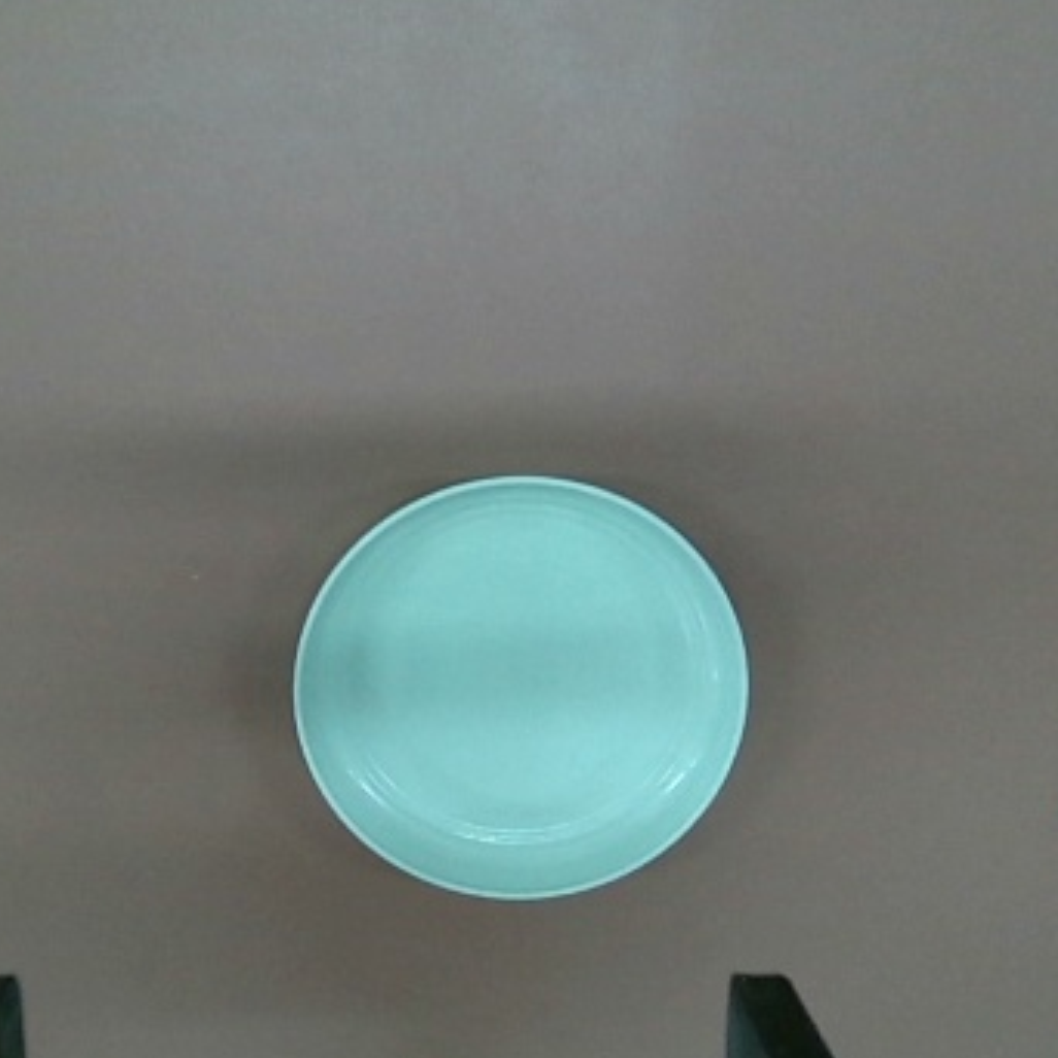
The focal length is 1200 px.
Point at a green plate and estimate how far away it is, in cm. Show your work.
Location: (524, 657)
Endpoints: (295, 688), (747, 688)
Size in the image = 747 - 295 = 452 px
Physical size ≈ 19.7 cm
Depth = focal length · physical size / size in the image = 1200 · 19.7 / 452 = 52.3 cm
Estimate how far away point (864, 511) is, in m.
0.527
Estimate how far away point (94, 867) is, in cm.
57.4
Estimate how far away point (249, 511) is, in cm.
52.8
